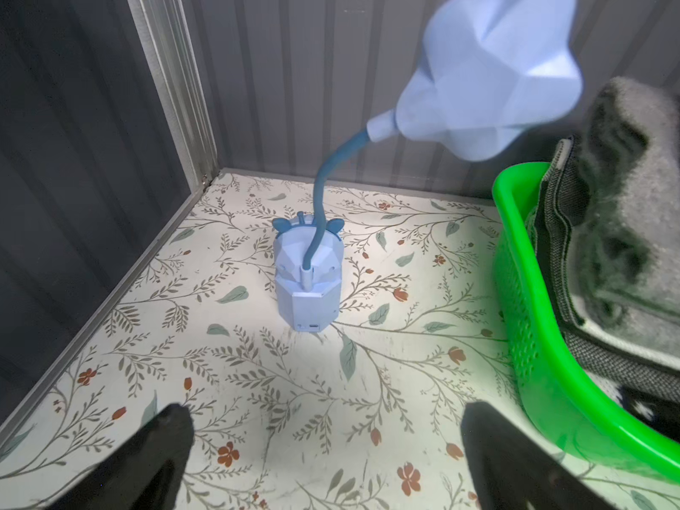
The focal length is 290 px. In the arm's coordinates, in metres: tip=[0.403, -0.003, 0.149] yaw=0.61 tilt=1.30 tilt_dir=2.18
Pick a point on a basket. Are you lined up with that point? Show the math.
Basket: pixel (583, 409)
Where the gripper would land if it went straight down: (323, 499)
Gap right in the picture ≈ 0.130 m
Gap up in the picture ≈ 0.019 m
Picture right, in the arm's axes = (cos(yaw), sin(yaw)) = (cos(0.61), sin(0.61)) = (0.820, 0.573)
Picture up, in the arm's axes = (-sin(yaw), cos(yaw)) = (-0.573, 0.820)
Move = gap right × picture right + gap up × picture up = 0.130 × (0.820, 0.573) + 0.019 × (-0.573, 0.820) = (0.096, 0.090) m
New position = tip + move = (0.403, -0.003) + (0.096, 0.090) = (0.499, 0.087) m
Distance to move = √(0.096² + 0.090²) = 0.132 m
Lined up (within 0.02 m)? 0.132 ≥ 0.02, so no
